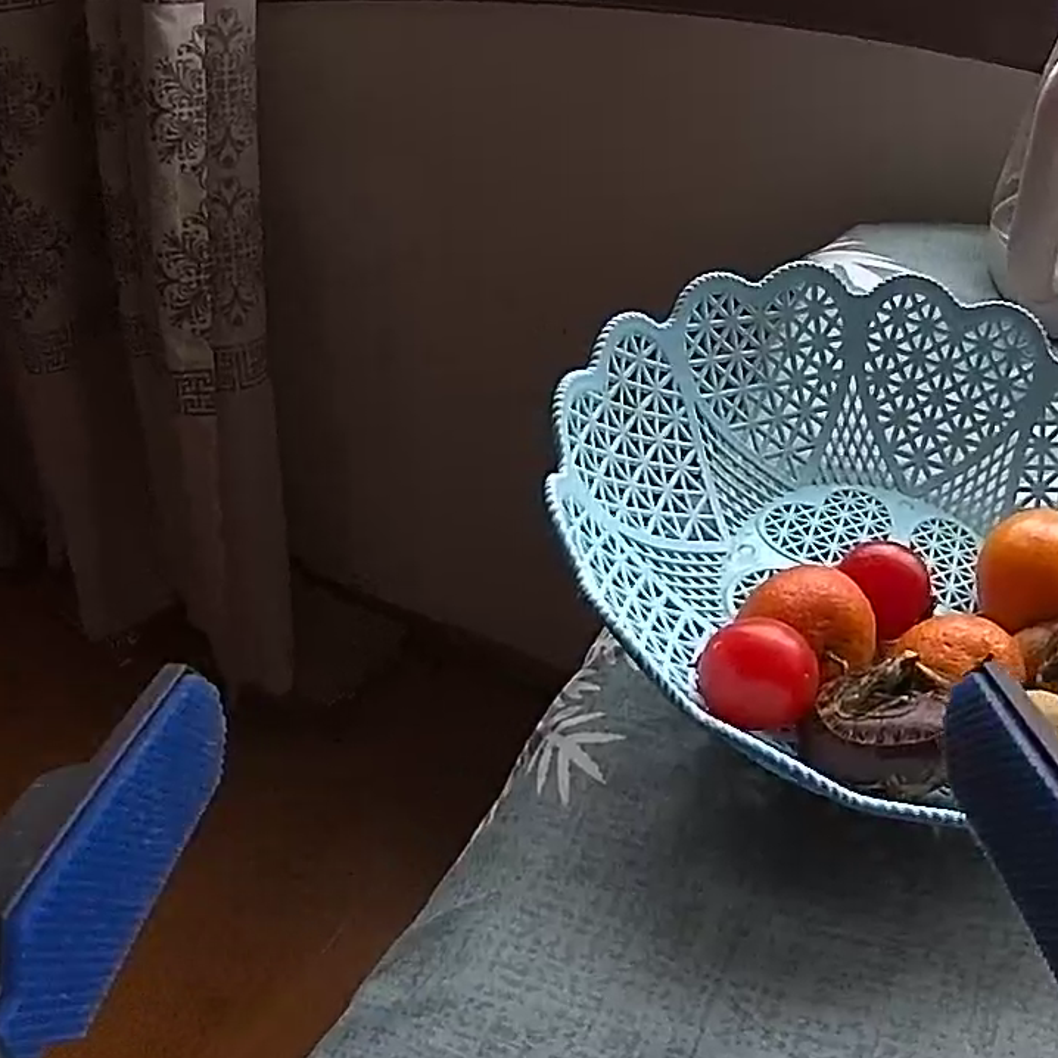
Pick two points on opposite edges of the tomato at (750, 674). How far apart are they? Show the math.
Physical size: about 2.8 cm
Endpoints: (699, 674), (820, 674)
Apparent size = 820 - 699 = 121 px
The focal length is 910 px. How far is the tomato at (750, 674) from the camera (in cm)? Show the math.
Distance = focal length * physical size / apparent size = 910 * 2.8 / 121 = 21.1 cm
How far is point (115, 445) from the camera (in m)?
0.99
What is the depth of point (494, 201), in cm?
81.3
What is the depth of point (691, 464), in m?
0.30
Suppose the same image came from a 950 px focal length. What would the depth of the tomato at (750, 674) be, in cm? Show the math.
Distance = focal length * physical size / apparent size = 950 * 2.8 / 121 = 22.0 cm
